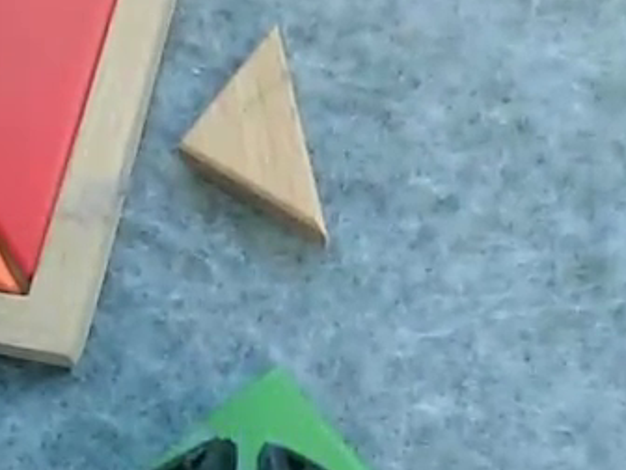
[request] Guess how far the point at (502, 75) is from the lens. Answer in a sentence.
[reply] In this image, the depth of the point at (502, 75) is roughly 18.2 centimeters.
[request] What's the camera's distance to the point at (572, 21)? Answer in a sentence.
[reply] The point at (572, 21) is at a depth of 18.9 centimeters.
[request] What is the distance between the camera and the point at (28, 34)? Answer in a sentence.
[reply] Looking through the camera, the point at (28, 34) is about 16.5 centimeters away.
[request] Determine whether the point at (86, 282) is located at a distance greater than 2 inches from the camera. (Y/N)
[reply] Y
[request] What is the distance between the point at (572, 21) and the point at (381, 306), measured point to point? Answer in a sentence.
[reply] A straight line from the point at (572, 21) to the point at (381, 306) would be 7.9 centimeters long.
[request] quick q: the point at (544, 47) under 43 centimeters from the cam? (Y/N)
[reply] Y
